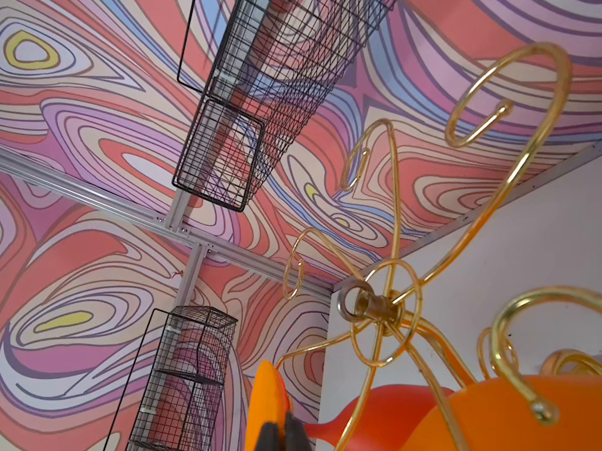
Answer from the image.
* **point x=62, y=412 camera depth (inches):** 23.1
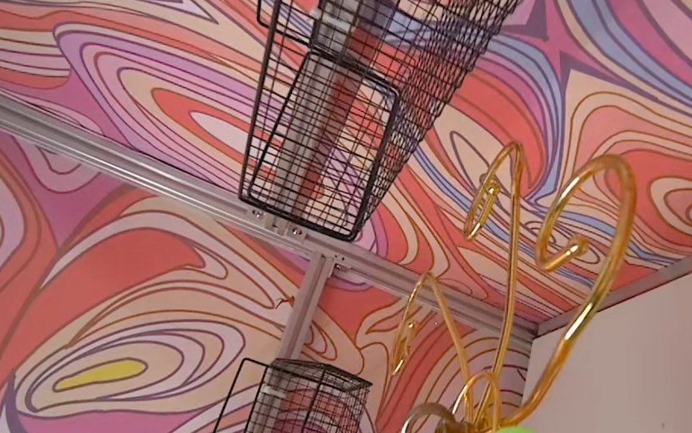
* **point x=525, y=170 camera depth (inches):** 24.2
